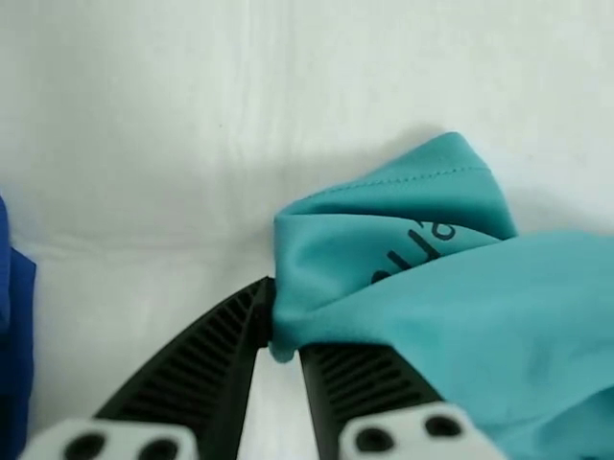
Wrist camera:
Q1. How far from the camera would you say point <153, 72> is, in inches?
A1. ~6.5 inches

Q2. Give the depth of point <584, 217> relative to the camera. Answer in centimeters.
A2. ~15.4 centimeters

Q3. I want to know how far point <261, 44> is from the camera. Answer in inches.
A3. ~6.3 inches

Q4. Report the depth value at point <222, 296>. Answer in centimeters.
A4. ~17.1 centimeters

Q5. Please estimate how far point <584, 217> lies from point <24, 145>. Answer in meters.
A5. ~0.214 meters

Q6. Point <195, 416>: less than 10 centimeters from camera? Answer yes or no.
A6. yes

